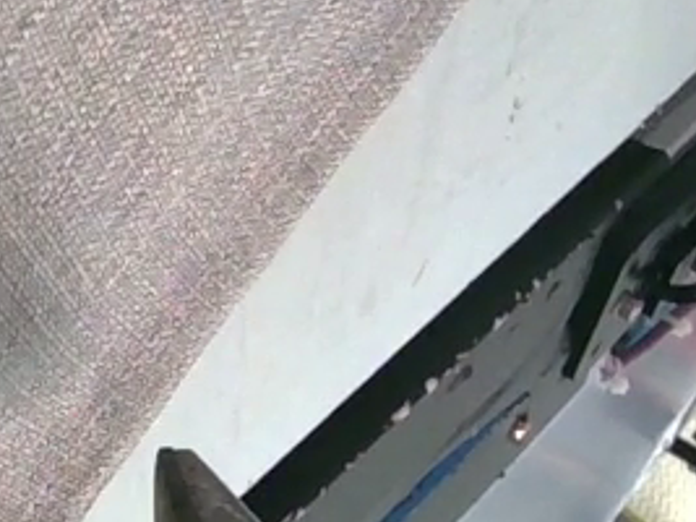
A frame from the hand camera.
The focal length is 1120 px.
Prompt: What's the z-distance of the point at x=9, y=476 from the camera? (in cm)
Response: 15.4 cm

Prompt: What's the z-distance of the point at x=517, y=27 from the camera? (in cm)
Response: 23.1 cm

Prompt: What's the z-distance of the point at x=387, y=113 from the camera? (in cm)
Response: 20.0 cm

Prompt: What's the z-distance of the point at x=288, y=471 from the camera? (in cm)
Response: 26.6 cm

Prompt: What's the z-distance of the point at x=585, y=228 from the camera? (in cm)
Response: 36.5 cm

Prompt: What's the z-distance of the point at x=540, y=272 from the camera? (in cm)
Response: 34.6 cm

